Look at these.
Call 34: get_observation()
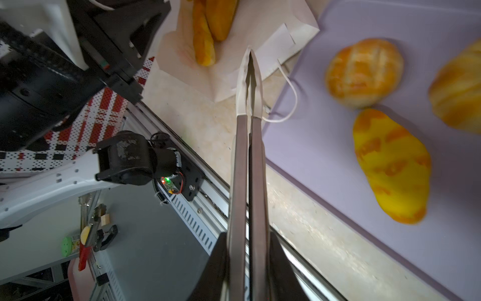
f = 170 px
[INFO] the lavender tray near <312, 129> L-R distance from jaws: Right by 10.9 centimetres
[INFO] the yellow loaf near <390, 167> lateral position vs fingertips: Right by 16.1 centimetres
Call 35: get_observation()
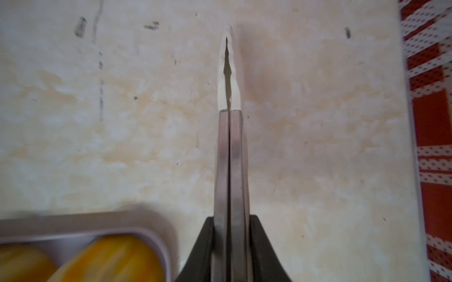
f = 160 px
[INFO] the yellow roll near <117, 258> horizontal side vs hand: Left
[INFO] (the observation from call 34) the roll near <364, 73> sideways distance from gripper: Right by 13.9 centimetres
